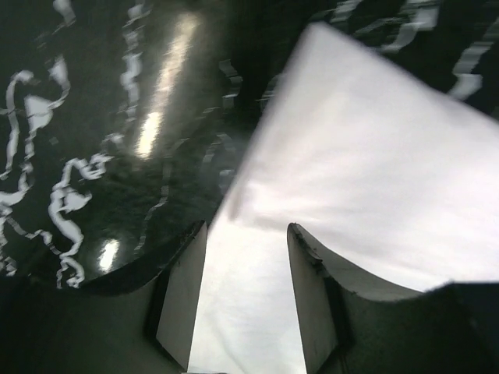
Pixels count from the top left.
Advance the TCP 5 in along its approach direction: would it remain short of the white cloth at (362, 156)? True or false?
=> false
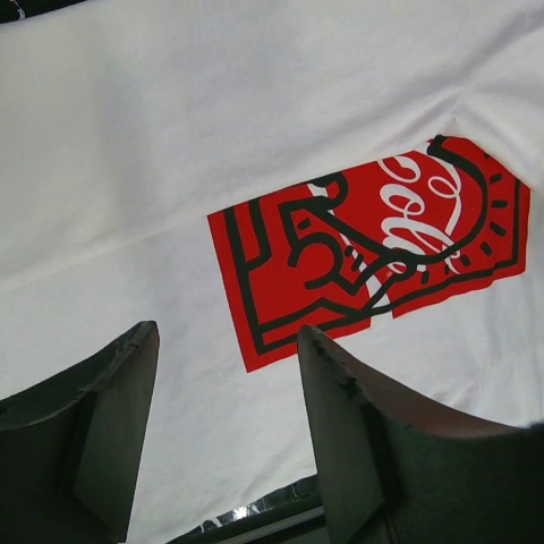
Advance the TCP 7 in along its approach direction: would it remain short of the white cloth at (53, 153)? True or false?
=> false
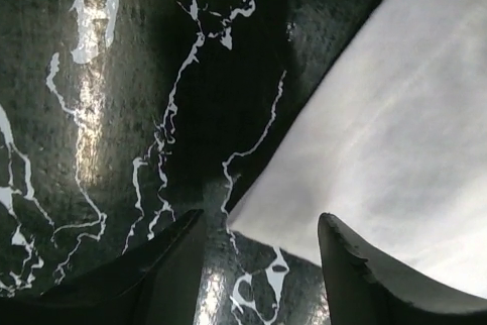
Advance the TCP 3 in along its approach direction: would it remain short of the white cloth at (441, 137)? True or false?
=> false
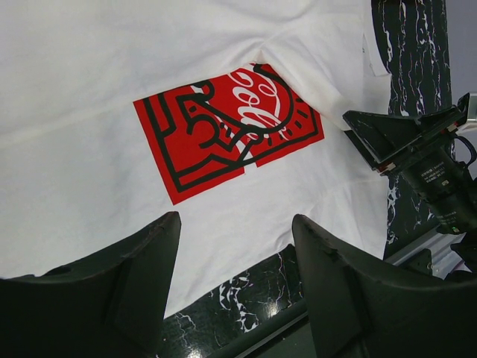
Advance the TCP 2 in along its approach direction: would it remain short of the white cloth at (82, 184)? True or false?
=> true
